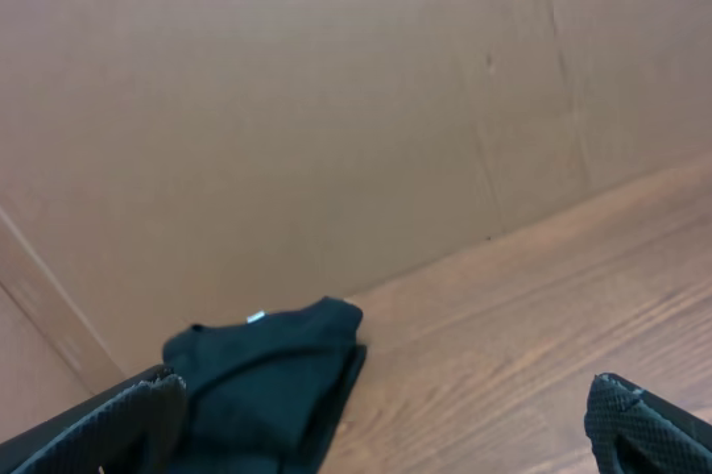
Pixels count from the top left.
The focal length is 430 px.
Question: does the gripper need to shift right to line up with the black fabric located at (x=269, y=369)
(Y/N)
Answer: N

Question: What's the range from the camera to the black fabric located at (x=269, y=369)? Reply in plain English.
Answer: The z-distance from the camera to the black fabric located at (x=269, y=369) is 42.4 centimeters.

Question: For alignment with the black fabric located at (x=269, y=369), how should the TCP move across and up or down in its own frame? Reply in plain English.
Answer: To line the gripper up with the black fabric located at (x=269, y=369) in its own frame, it should move 11.7 centimeters to the left and 23.2 centimeters down.

